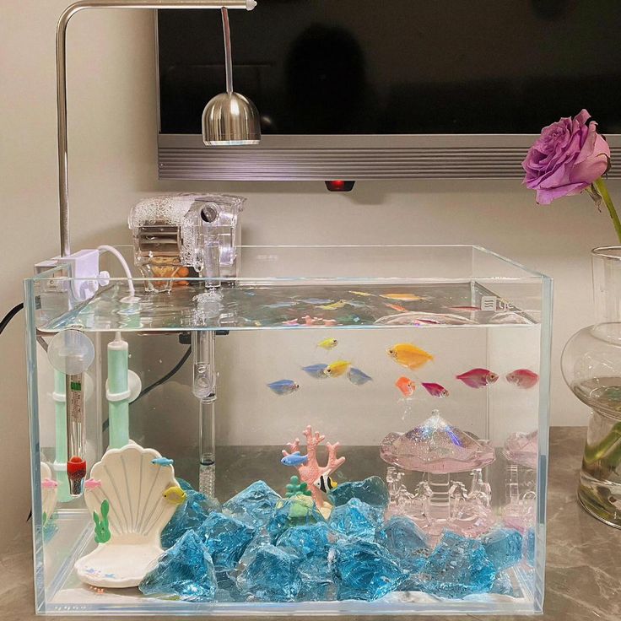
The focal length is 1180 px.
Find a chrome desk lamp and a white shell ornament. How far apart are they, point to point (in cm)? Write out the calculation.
Chrome desk lamp: pixel (229, 108), depth ≈ 82.9 cm
White shell ornament: pixel (126, 515), depth ≈ 76.8 cm
Difference in the image plane ≈ 28.2 cm
Depth difference = 82.9 - 76.8 = 6.1 cm
Total distance = sqrt(difference in the image plane^2 + depth difference^2) = sqrt(28.2^2 + 6.1^2) = 28.9 cm
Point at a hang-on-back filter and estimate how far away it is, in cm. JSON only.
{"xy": [186, 235], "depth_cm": 91.1}
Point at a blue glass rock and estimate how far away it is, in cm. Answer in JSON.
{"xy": [456, 569], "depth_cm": 74.1}
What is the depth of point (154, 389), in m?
0.775
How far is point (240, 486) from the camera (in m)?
0.774
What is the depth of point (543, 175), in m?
0.831
